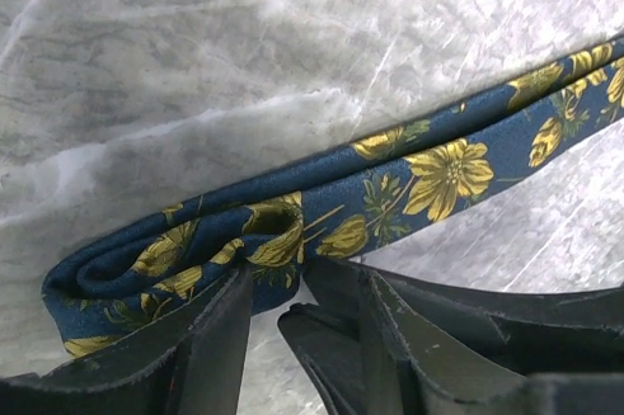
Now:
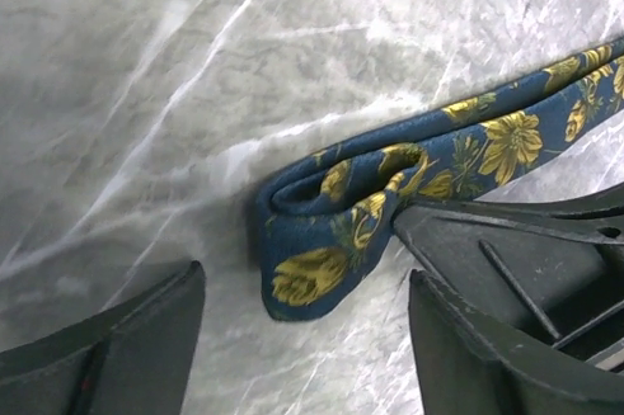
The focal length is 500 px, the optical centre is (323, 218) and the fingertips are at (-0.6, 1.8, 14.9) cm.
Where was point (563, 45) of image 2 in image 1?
[562, 22]
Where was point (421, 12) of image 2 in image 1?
out of view
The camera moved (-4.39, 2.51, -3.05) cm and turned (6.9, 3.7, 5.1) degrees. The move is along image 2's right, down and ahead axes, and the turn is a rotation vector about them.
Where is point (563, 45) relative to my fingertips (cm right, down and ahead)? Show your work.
In image 1: (562, 22)
Lens distortion: small
Corrected for the turn = (562, 22) rotated by (-6.9, -3.7, -5.1) degrees = (501, 75)
Parallax in x = 501 - 563 = -62 px
Pixels from centre = 501 - 323 = 178 px
Depth = (focal length * move right - pixels from centre * move ahead) / parallax = (500 * (-4.39) - 178 * (-3.05)) / (-62) = (-2195 - (-542.9)) / (-62) = -1652.1 / (-62) = 26.6 cm
Right of the camera: about 12.9 cm
Down from the camera: about -9.4 cm
From the fingertips = (right, down, depth) - fingertips = (12.9, -9.4, 26.6) - (-0.6, 1.8, 14.9) = (13.5, -11.2, 11.7) cm
If I closed now, would that point be between the fingertips? no
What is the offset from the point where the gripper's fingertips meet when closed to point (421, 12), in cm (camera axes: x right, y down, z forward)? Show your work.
In image 1: out of view, so can't triangulate
Depth: about 17.8 cm
Right of the camera = (x - centre x) * depth / focal length = (421 - 323) * 17.8 / 500 = 3.5 cm
Down from the camera = (y - centre y) * depth / focal length = (12 - 218) * 17.8 / 500 = -7.3 cm
From the fingertips = (right, down, depth) - fingertips = (3.5, -7.3, 17.8) - (-0.6, 1.8, 14.9) = (4.1, -9.1, 2.9) cm
If I closed now, would that point be between the fingertips? no
